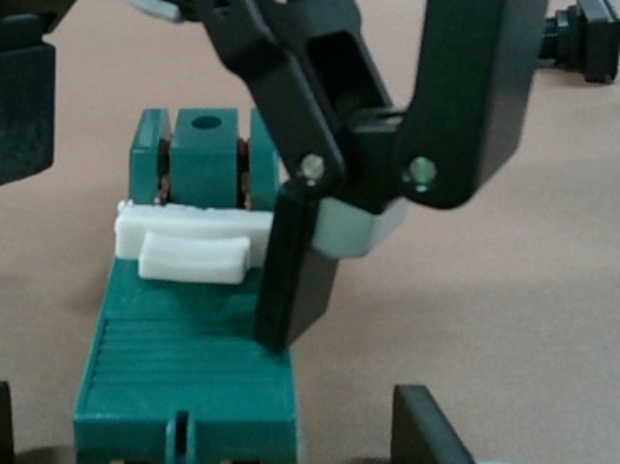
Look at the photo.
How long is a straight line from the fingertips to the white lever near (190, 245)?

Around 52 mm to the white lever near (190, 245).

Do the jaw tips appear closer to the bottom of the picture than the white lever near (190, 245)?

Yes.

